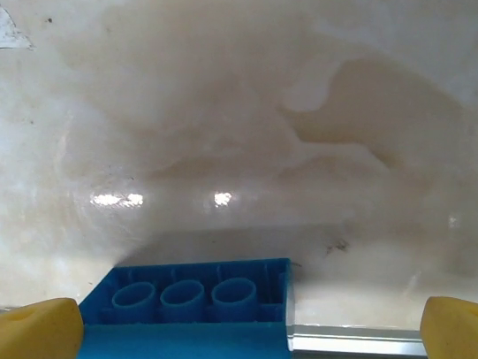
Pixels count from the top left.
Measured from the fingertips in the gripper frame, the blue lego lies 1.7 cm to the left, 0.7 cm down and 0.3 cm forward.
